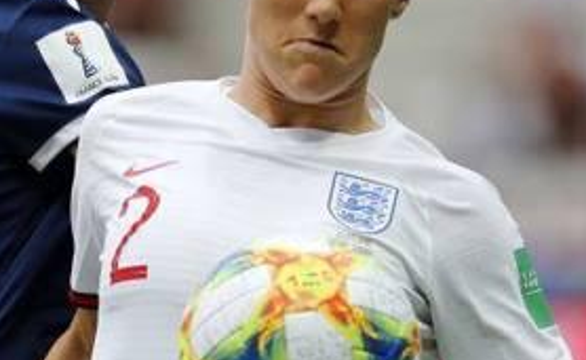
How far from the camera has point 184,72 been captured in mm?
38969

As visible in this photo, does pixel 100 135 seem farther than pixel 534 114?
No

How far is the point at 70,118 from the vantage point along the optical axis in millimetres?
10500

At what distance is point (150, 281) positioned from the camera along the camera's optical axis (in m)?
9.24

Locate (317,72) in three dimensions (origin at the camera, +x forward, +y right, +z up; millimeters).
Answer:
(9187, 40, 178)

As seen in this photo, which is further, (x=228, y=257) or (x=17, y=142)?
(x=17, y=142)

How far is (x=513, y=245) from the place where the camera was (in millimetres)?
9304

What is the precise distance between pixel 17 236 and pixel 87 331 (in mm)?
882

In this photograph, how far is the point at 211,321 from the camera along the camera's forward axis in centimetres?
859

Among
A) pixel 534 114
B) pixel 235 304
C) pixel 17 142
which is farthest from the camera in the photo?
pixel 534 114

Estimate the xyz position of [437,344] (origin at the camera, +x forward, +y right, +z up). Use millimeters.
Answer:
(9305, 242, -276)

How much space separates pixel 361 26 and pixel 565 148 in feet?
88.5

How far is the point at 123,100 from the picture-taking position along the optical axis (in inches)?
387

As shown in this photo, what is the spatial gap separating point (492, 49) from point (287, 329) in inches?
1187

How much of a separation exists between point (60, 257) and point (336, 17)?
67.2 inches

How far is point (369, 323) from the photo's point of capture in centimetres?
857

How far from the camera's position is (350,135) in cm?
941

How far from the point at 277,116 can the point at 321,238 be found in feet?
2.12

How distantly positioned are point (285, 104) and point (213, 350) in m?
0.94

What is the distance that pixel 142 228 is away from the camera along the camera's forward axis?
30.5ft

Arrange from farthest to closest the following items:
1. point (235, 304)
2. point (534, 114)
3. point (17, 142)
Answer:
1. point (534, 114)
2. point (17, 142)
3. point (235, 304)

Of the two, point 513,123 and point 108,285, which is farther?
point 513,123

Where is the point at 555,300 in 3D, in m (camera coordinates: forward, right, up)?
(30.97, 1.47, -0.67)
